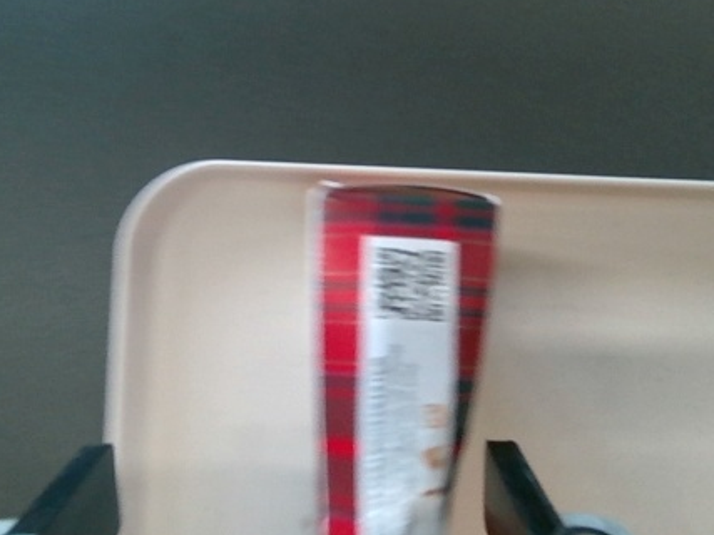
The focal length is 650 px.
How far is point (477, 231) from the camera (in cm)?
14.2
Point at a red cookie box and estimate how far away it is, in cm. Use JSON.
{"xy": [398, 400], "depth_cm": 13.4}
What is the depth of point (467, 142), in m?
0.25
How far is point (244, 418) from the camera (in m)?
0.23
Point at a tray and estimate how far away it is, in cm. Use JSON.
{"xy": [641, 333], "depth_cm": 24.0}
